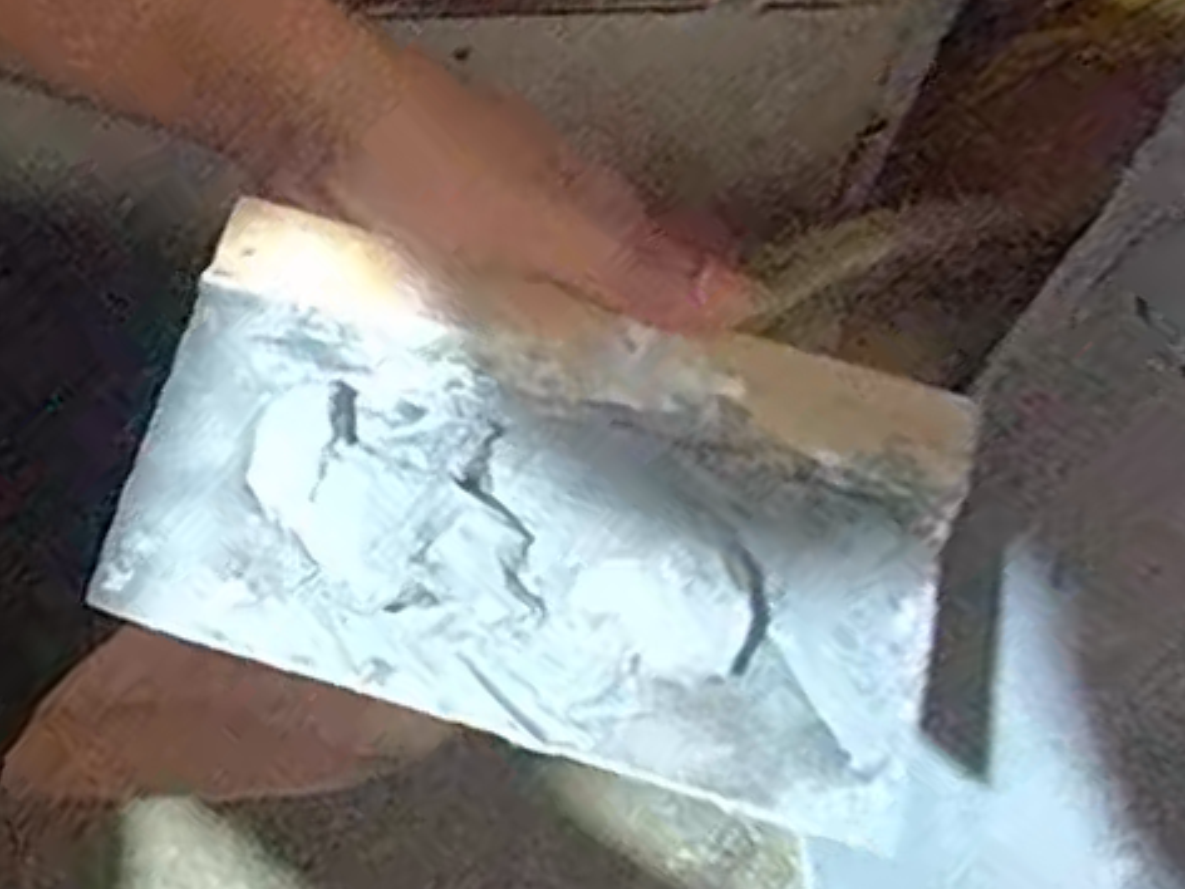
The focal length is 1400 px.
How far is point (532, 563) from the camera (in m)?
0.336
